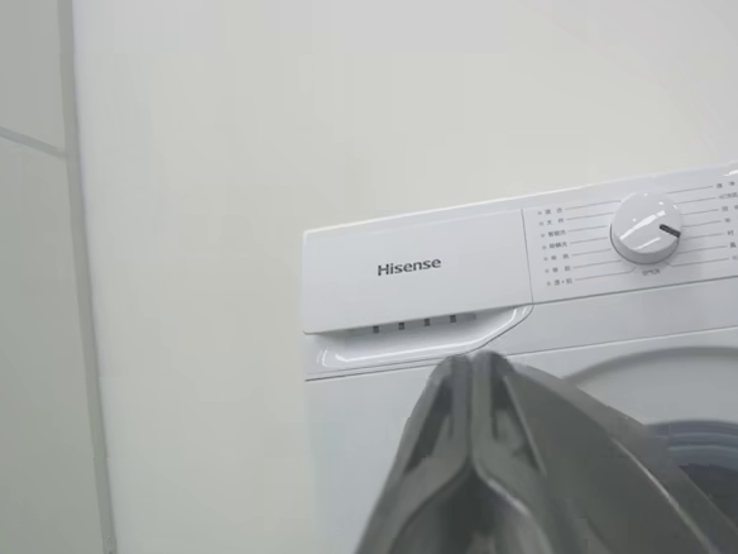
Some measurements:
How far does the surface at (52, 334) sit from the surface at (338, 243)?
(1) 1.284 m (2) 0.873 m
(2)
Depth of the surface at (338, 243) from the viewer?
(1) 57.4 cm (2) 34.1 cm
(1)
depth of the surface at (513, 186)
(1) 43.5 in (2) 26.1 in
(1)
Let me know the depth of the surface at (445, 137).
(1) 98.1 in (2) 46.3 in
(2)
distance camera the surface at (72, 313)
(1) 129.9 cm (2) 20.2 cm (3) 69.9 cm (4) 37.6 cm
(1)
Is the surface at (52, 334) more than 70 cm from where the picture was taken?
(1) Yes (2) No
(1)
